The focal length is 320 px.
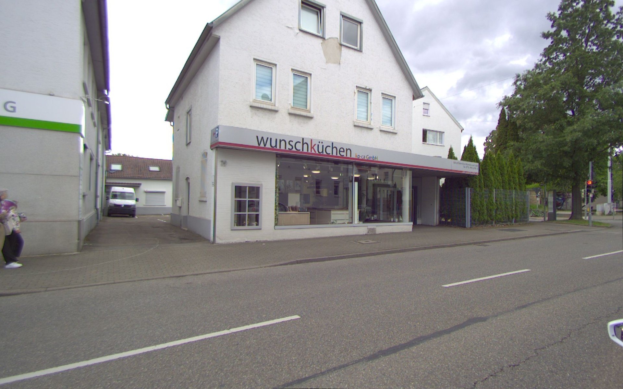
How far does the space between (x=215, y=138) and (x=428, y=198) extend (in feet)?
45.6

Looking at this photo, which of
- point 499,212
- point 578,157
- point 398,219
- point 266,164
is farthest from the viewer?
point 578,157

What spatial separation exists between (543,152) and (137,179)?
3781cm

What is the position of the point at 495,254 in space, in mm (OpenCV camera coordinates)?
(5193, 1582, 9139)

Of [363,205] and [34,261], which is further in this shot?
[363,205]

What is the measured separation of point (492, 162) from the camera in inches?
759

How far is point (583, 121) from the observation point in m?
20.4

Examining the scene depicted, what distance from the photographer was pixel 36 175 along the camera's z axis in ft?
25.7

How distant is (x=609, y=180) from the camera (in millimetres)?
41700

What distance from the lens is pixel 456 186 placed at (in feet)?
60.4

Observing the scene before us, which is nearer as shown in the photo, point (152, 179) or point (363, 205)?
point (363, 205)

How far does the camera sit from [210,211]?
34.0 feet

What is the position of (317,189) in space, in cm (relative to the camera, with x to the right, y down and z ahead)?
(25, -49, 2116)

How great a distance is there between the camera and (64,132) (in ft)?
26.6

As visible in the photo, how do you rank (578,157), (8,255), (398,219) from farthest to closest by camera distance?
(578,157)
(398,219)
(8,255)

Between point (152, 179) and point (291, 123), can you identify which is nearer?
point (291, 123)

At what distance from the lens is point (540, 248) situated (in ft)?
33.9

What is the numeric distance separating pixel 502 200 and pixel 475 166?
12.6ft

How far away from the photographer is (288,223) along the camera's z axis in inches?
453

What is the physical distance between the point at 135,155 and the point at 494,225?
36721 millimetres

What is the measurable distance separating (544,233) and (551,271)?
10362 mm

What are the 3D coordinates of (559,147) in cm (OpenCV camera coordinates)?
(1872, -358, 2438)

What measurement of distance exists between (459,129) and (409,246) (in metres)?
29.9
